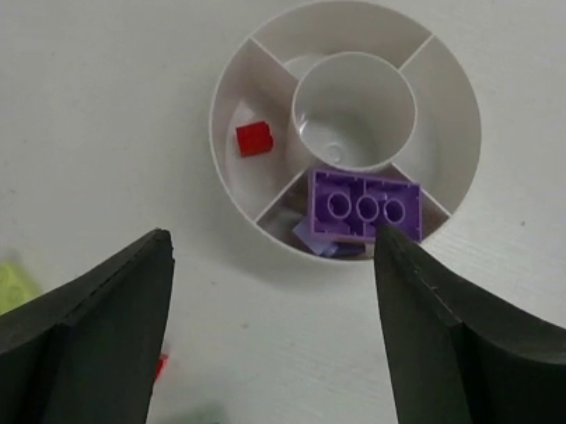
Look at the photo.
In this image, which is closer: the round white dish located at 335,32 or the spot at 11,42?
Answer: round white dish located at 335,32
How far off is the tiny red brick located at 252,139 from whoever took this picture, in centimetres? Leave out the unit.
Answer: 34.6
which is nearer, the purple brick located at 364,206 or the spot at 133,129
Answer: purple brick located at 364,206
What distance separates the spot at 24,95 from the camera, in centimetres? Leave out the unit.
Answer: 38.7
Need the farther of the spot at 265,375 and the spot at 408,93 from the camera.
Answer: spot at 265,375
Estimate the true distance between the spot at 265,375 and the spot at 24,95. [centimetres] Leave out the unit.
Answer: 25.5
